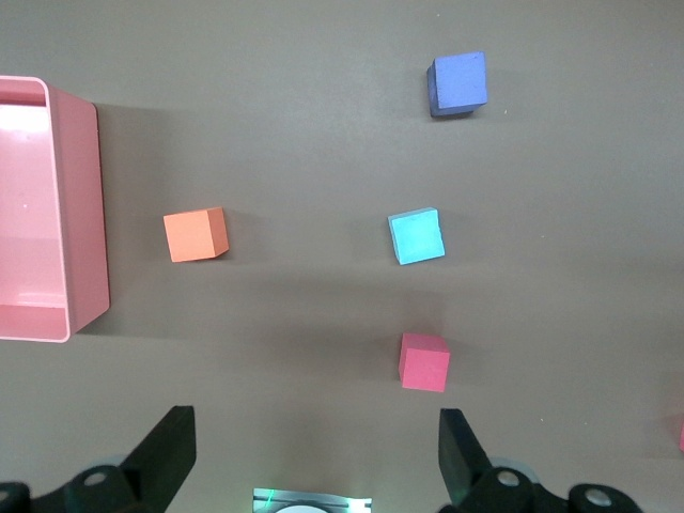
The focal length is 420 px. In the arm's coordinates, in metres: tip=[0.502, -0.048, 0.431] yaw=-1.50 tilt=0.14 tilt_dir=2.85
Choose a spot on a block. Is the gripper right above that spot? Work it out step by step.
Block: at (456, 77)
Going straight down, the gripper lands at: (353, 237)
Offset right in the image ≈ 0.125 m
Offset up in the image ≈ 0.199 m
Image right, in the arm's axes = (cos(yaw), sin(yaw)) = (cos(-1.50), sin(-1.50)) = (0.071, -0.997)
Image up, in the arm's axes = (-sin(yaw), cos(yaw)) = (0.997, 0.071)
Move = offset right * image right + offset up * image up = 0.125 * (0.071, -0.997) + 0.199 * (0.997, 0.071) = (0.207, -0.110) m
Target = tip + move = (0.502, -0.048) + (0.207, -0.110) = (0.709, -0.158) m
Distance to move = sqrt(0.207^2 + (-0.110)^2) = 0.234 m
Lined up (within 0.02 m)? 0.234 >= 0.02, so no
